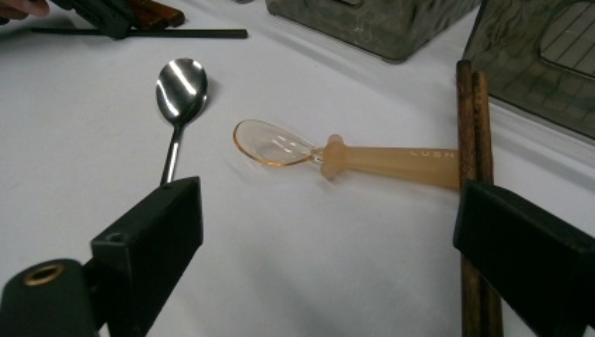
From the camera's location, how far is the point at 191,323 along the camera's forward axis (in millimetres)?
124

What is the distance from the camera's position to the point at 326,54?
9.19 inches

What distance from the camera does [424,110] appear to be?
0.185 meters

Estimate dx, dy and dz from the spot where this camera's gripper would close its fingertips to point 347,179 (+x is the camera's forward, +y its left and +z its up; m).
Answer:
(0.048, -0.017, 0.001)

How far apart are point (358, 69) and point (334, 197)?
108mm

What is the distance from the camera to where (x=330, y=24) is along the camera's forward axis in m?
0.236

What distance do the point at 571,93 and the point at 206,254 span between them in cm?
19.6

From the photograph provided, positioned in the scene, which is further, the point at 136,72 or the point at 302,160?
the point at 136,72

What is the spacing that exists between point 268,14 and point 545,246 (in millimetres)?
283

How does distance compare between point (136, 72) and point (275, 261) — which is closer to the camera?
point (275, 261)

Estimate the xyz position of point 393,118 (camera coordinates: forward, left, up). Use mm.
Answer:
(183, -58, 30)

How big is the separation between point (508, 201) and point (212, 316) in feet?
0.373

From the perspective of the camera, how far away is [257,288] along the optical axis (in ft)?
0.427

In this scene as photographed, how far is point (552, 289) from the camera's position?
0.064 m

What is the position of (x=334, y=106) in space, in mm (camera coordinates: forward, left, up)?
(196, -24, 40)

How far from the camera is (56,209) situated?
16.9 centimetres

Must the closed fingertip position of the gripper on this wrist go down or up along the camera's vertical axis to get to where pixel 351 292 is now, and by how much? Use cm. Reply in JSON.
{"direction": "down", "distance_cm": 4.5}

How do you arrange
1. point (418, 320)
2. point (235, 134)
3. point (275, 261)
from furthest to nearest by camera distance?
point (235, 134)
point (275, 261)
point (418, 320)

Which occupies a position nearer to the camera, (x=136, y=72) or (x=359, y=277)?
(x=359, y=277)

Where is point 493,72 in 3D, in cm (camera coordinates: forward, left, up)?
(17.3, -11.2, 5.5)

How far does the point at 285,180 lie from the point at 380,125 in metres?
0.067

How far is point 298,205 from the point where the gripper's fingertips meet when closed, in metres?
0.044

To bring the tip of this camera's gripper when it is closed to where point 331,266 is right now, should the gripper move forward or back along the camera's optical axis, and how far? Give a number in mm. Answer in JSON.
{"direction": "forward", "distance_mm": 20}

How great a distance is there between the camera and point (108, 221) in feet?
0.525

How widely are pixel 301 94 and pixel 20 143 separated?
19.7 centimetres

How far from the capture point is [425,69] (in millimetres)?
209

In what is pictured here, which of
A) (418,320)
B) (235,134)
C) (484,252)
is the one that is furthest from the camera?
(235,134)
